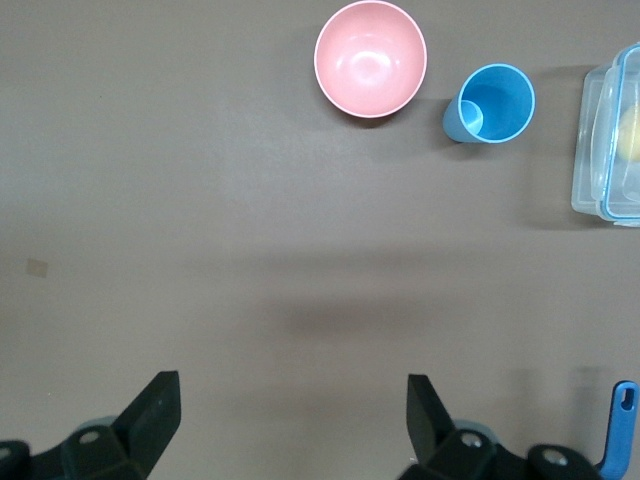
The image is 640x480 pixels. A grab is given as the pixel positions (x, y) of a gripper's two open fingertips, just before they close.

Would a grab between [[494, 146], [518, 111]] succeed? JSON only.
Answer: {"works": false, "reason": "too_narrow"}

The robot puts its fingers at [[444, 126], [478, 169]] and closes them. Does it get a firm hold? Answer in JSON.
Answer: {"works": false, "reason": "slips"}

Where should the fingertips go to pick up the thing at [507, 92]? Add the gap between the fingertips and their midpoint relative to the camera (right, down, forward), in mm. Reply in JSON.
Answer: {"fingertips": [[445, 102], [511, 141]], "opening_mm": 90, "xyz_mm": [182, -139, 448]}

